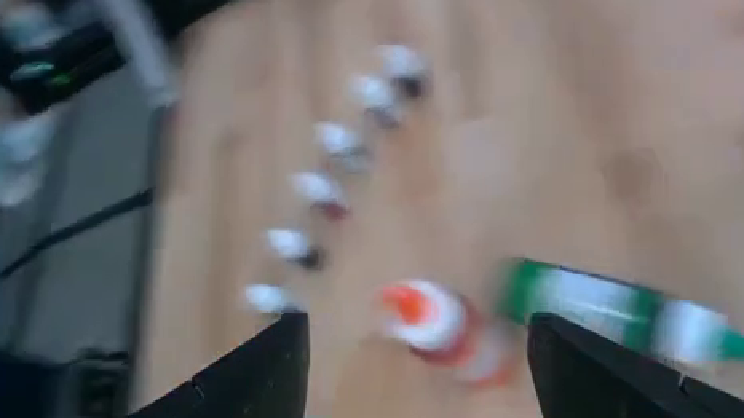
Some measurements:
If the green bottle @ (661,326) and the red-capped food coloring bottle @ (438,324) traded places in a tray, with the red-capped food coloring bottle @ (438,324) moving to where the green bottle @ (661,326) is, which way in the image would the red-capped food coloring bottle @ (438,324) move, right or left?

Right.

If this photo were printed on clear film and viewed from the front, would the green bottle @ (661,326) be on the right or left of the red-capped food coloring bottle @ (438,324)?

Right.

